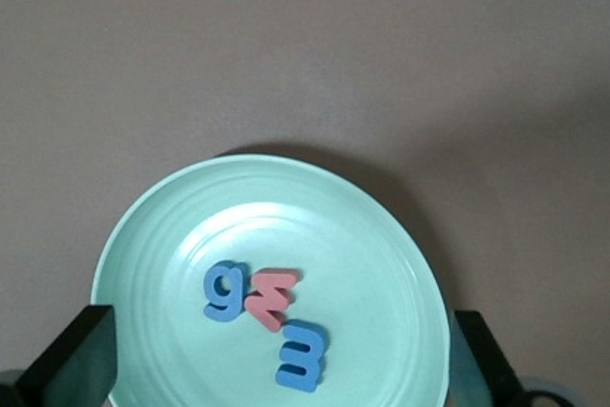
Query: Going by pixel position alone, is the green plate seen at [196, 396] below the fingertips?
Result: Yes.
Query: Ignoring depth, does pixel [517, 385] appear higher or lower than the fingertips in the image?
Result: Lower.
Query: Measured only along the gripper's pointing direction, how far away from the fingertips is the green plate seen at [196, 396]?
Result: About 16.0cm.
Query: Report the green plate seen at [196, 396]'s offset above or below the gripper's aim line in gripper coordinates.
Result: Down by 11.4cm.
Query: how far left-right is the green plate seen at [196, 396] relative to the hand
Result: Left by 6.3cm.
